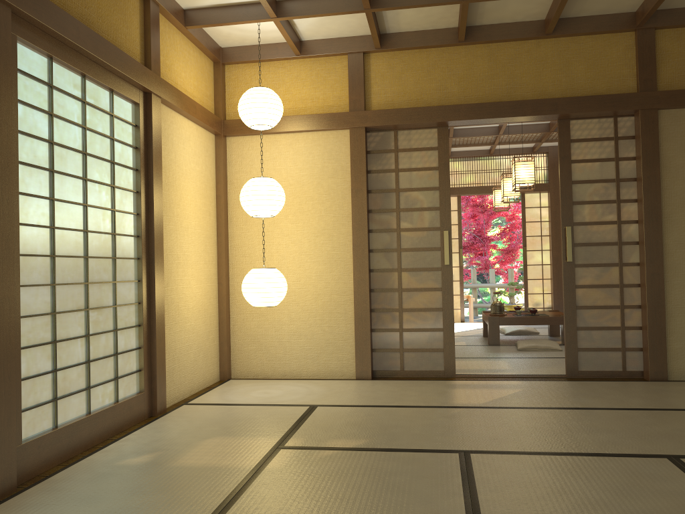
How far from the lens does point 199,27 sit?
467 cm

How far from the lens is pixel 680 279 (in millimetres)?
4864

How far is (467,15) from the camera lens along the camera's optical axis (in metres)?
4.88

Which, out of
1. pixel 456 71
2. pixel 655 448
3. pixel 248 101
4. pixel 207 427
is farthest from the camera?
pixel 456 71

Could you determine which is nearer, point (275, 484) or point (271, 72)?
point (275, 484)

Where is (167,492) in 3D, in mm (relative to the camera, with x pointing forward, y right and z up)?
(2613, -770, -1036)

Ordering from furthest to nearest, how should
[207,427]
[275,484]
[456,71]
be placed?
1. [456,71]
2. [207,427]
3. [275,484]

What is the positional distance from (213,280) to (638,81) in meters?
3.98

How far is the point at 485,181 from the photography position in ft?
34.0

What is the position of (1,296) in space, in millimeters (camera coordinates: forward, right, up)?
(2641, -1517, -174)

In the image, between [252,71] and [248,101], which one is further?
[252,71]

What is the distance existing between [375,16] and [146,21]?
179cm

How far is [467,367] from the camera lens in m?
5.66

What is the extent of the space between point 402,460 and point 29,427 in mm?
1841

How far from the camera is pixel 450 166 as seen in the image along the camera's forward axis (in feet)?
34.3

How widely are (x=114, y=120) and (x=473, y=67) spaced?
3.05 m

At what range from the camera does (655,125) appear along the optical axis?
4.87m

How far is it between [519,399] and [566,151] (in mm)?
2233

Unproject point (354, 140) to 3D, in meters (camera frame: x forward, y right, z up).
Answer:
(5.26, 0.11, 1.03)

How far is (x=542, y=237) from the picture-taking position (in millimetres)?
10298

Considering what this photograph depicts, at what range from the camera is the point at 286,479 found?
2737mm

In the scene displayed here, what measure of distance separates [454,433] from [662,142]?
317 cm
